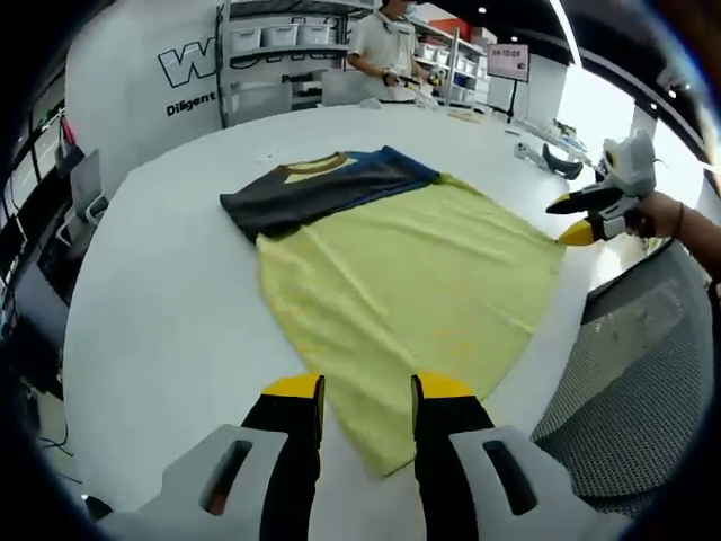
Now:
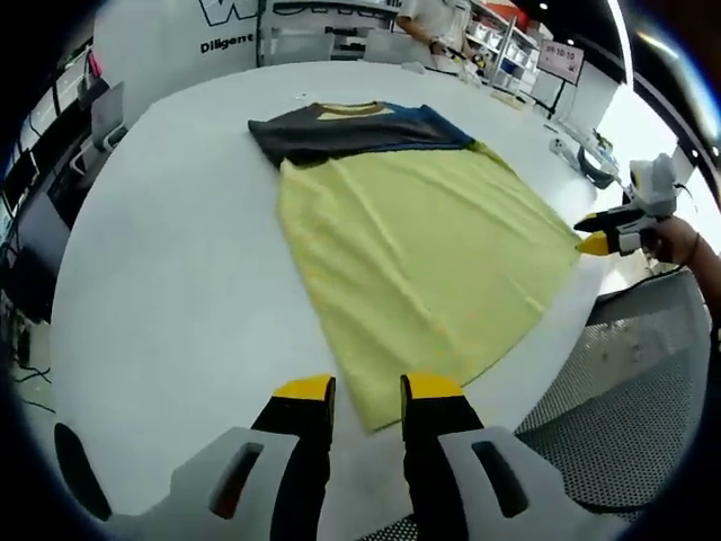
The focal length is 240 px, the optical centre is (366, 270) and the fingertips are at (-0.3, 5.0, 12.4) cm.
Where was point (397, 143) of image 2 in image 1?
[363, 196]
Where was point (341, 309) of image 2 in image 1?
[336, 375]
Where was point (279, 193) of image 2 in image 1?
[259, 269]
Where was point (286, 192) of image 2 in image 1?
[266, 268]
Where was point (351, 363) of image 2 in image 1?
[355, 423]
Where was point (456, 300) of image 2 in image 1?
[442, 344]
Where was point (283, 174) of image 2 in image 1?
[259, 249]
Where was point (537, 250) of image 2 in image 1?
[517, 271]
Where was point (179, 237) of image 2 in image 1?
[172, 322]
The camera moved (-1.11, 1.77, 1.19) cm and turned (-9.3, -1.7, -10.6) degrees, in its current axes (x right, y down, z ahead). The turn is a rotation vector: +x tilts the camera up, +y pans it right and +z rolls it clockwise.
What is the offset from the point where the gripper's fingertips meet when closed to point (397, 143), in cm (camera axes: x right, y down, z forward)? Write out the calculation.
In image 1: (363, 196)
Lens distortion: too large to triangulate
Depth ≈ 27.8 cm
Right of the camera ≈ 4.0 cm
Down from the camera ≈ -16.4 cm
Offset = (right, down, depth) - fingertips = (4.0, -16.4, 27.8) - (-0.3, 5.0, 12.4) = (4.3, -21.4, 15.4) cm
Between the fingers? no
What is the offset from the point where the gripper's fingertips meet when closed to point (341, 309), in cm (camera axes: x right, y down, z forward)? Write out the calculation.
In image 1: (336, 375)
Lens distortion: too large to triangulate
Depth ≈ 15.3 cm
Right of the camera = (x - centre x) · depth / focal length = (341 - 366) · 15.3 / 240 = -1.6 cm
Down from the camera = (y - centre y) · depth / focal length = (309 - 270) · 15.3 / 240 = 2.5 cm
Offset = (right, down, depth) - fingertips = (-1.6, 2.5, 15.3) - (-0.3, 5.0, 12.4) = (-1.3, -2.5, 2.9) cm
Between the fingers? no
